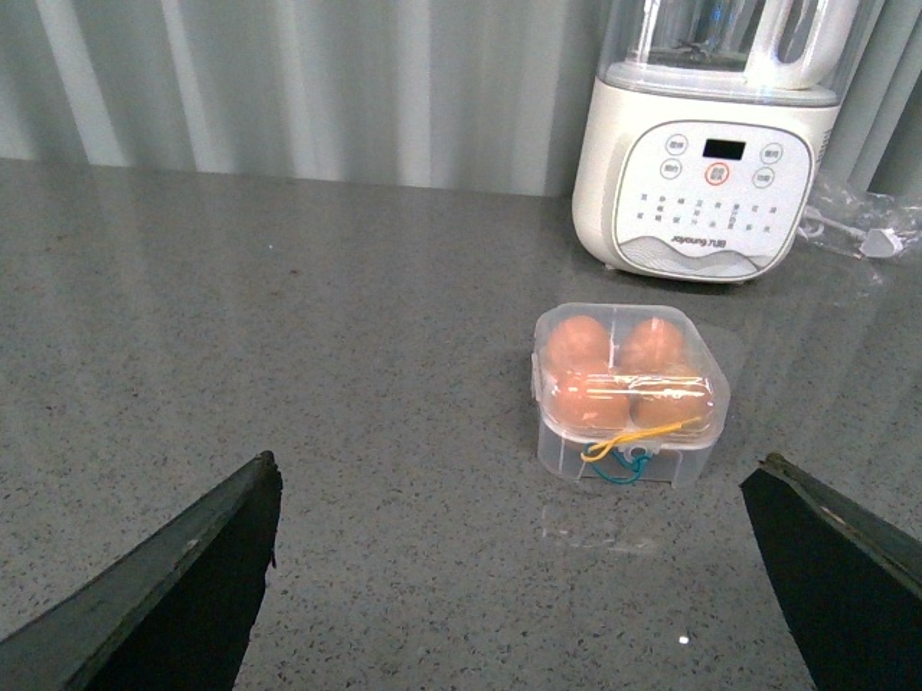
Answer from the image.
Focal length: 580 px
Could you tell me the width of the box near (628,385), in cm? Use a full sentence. For the box near (628,385), the width is 10.2 centimetres.
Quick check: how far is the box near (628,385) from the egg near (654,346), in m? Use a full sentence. Between the box near (628,385) and the egg near (654,346), the distance is 0.055 metres.
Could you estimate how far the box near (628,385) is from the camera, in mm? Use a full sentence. From the viewpoint of this photo, the box near (628,385) is 300 millimetres away.
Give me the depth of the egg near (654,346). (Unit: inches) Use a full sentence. The estimated depth of the egg near (654,346) from the camera is 13.5 inches.
